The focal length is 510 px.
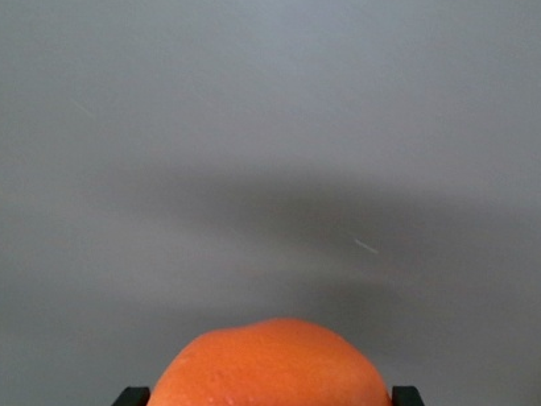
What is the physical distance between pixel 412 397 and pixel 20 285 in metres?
0.26

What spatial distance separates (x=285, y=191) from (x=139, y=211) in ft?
0.28

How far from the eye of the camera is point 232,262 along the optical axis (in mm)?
301

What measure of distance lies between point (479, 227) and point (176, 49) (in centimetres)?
19.5

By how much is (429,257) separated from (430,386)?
85 mm

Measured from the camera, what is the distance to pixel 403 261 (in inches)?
11.54

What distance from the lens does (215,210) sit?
295 millimetres

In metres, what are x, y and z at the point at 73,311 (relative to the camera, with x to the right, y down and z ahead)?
(-0.119, 0.066, 0.315)

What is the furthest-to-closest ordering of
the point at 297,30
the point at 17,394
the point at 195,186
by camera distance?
the point at 17,394, the point at 195,186, the point at 297,30

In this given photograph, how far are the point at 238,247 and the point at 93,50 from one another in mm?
133

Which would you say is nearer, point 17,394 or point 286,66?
point 286,66

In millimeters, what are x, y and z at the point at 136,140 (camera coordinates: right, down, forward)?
(-74, -35, 290)

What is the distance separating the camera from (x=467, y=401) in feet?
1.01

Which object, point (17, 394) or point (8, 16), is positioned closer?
point (8, 16)

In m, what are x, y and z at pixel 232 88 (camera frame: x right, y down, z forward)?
(-0.020, -0.062, 0.280)

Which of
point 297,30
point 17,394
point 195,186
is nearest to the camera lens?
point 297,30

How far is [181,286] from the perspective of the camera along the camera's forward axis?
30.6 centimetres

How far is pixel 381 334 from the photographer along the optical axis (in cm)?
30.4

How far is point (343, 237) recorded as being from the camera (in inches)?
11.53

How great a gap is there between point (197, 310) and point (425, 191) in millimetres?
151

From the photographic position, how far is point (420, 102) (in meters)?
0.27

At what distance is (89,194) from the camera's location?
299 mm

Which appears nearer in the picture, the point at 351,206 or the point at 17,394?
the point at 351,206
